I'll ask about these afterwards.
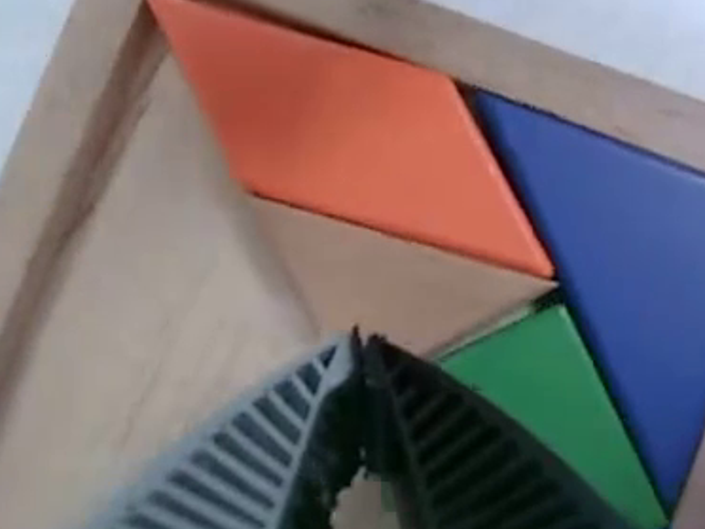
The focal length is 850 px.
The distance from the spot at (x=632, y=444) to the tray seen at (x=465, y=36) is 6.5cm.
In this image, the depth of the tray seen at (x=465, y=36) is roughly 12.6cm.
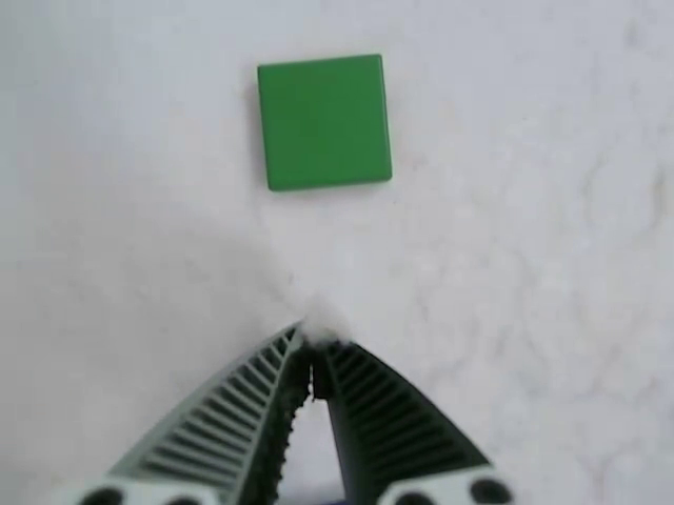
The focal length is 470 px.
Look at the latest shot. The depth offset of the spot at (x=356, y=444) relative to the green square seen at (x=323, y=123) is -4.0cm.
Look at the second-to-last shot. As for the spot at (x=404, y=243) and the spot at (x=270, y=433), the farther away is the spot at (x=404, y=243).
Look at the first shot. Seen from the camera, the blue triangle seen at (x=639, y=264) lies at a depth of 12.3cm.
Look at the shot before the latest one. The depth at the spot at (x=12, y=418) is 13.8cm.
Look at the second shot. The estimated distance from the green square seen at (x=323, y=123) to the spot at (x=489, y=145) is 5.0cm.
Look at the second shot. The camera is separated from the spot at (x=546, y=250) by 14.1cm.
